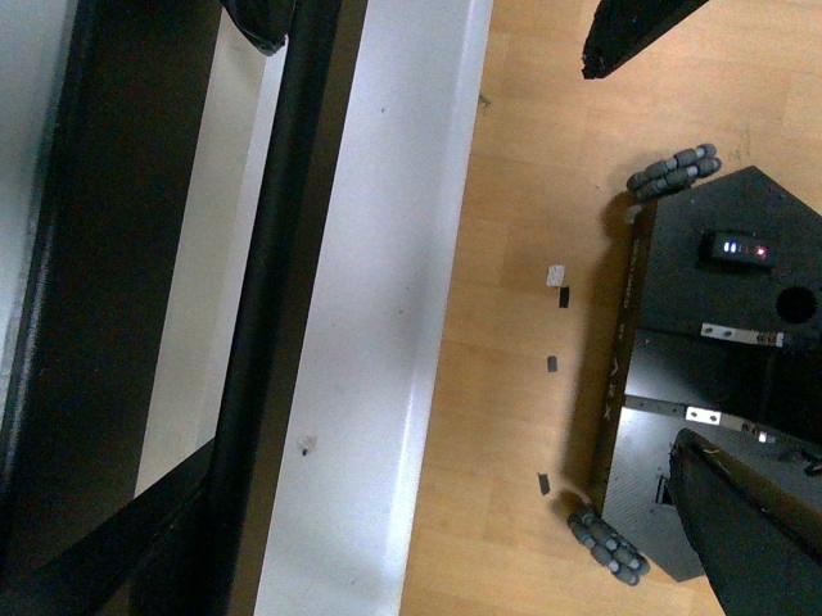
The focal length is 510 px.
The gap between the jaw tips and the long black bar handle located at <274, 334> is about 1.7 inches.
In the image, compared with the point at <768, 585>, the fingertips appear higher.
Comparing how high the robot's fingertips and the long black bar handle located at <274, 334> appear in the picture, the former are lower.
